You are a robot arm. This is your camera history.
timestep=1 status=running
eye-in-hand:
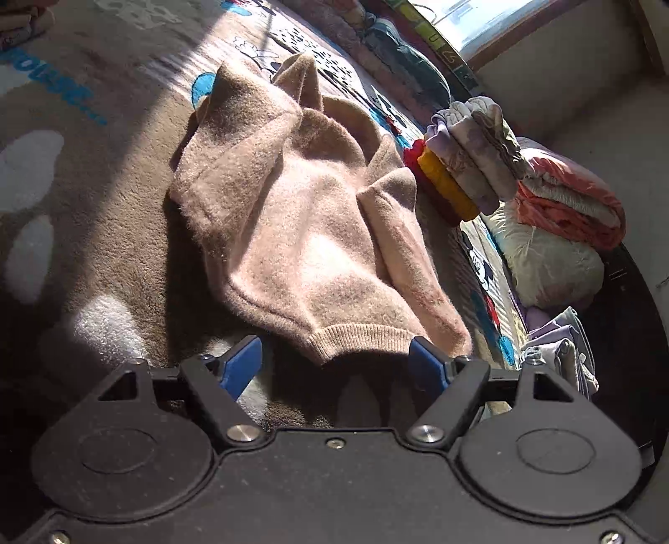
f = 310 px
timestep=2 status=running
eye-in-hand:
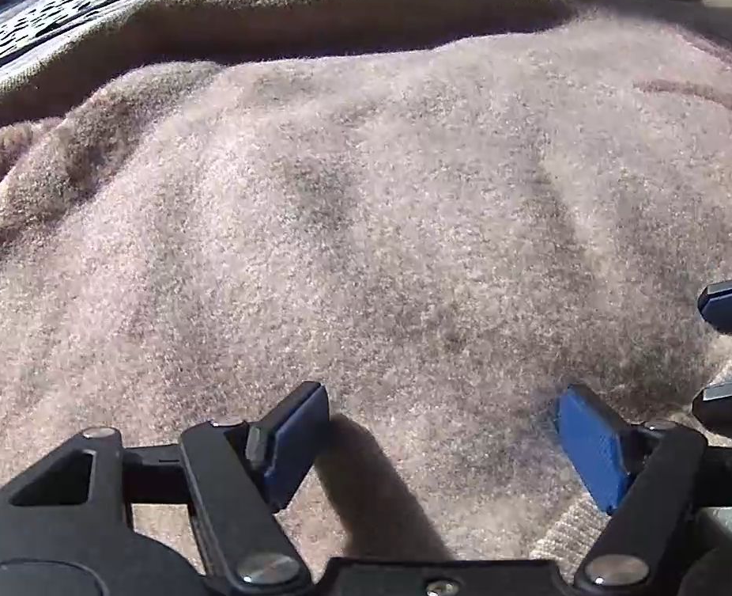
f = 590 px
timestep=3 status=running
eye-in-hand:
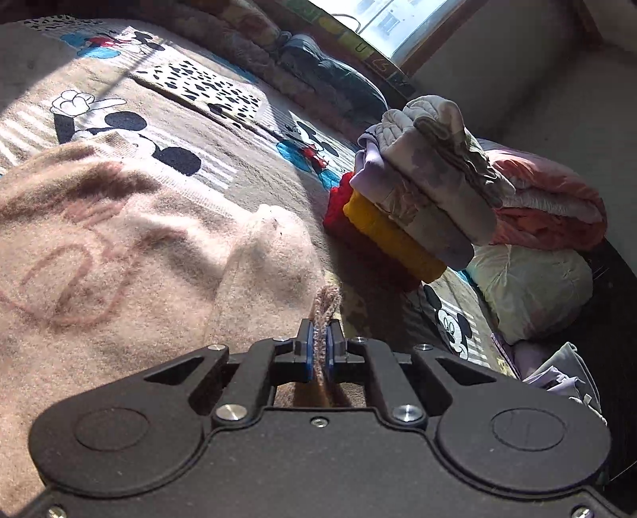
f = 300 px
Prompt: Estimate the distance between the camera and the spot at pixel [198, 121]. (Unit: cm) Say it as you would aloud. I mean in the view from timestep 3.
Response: Forty-one centimetres.

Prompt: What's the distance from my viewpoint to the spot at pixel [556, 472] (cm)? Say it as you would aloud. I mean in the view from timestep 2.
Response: Thirteen centimetres.

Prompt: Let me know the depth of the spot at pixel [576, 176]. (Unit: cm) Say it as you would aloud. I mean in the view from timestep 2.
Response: Twenty centimetres.

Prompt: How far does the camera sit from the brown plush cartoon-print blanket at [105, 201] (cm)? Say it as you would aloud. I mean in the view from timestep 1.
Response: Sixteen centimetres.

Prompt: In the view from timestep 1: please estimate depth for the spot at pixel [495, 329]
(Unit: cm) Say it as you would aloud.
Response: Sixty-one centimetres.

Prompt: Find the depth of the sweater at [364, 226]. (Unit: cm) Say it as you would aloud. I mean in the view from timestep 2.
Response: Nineteen centimetres.

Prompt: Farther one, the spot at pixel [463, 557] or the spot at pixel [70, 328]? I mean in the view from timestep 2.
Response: The spot at pixel [70, 328].

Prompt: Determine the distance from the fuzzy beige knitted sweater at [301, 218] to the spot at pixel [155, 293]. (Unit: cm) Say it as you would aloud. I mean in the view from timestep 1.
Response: Sixteen centimetres.

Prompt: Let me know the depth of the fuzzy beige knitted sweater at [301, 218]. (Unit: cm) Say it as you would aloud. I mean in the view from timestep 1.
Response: Twenty-nine centimetres.

